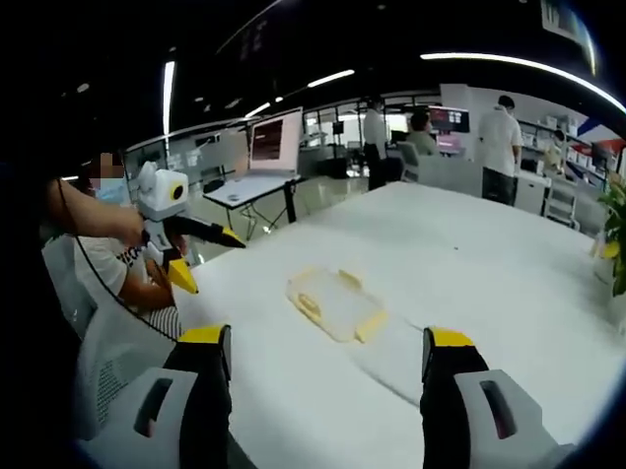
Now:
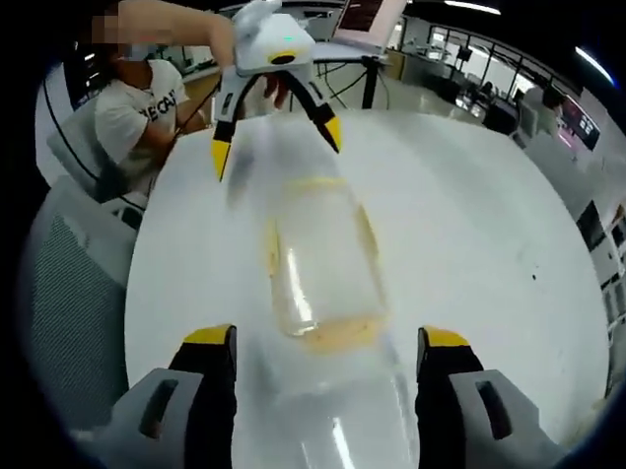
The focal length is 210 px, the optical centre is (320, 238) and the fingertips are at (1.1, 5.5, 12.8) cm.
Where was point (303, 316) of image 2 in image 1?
[343, 329]
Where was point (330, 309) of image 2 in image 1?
[355, 320]
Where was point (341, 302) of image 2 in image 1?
[359, 315]
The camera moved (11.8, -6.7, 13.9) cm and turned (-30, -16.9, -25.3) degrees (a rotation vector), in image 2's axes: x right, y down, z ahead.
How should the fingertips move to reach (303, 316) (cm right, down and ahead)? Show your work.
In image 1: (343, 329)
Lens distortion: small
Corrected for the turn = (343, 329) rotated by (30, 16.9, 25.3) degrees = (387, 233)
Shift in x = 387 − 303 = 84 px
Pixels from centre = 387 − 320 = 67 px
Depth = (focal length × move right − pixels from centre × move ahead) ÷ shift = (210 × 11.8 − 67 × 13.9) ÷ 84 = (2478 − 931.3) ÷ 84 = 1546.7 ÷ 84 = 18.4 cm
Right of the camera ≈ -1.6 cm
Down from the camera ≈ 7.3 cm
Offset = (right, down, depth) − fingertips = (-1.6, 7.3, 18.4) − (1.1, 5.5, 12.8) = (-2.7, 1.8, 5.6) cm
Is that point where the fingertips would close? no
